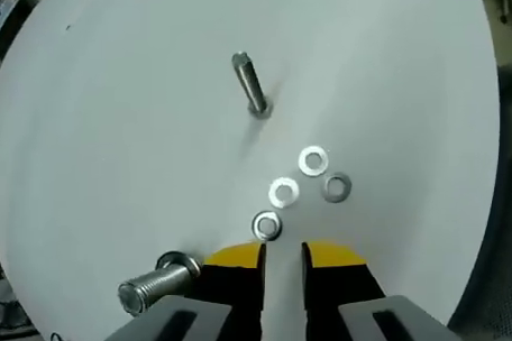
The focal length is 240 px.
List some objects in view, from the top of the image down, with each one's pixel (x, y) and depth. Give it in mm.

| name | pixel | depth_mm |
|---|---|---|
| silver metal bolt | [259, 107] | 157 |
| silver metal washer | [319, 151] | 156 |
| silver metal washer | [290, 183] | 152 |
| silver metal washer | [328, 195] | 148 |
| silver metal washer | [266, 226] | 147 |
| silver metal washer | [191, 265] | 128 |
| silver metal bolt | [174, 272] | 114 |

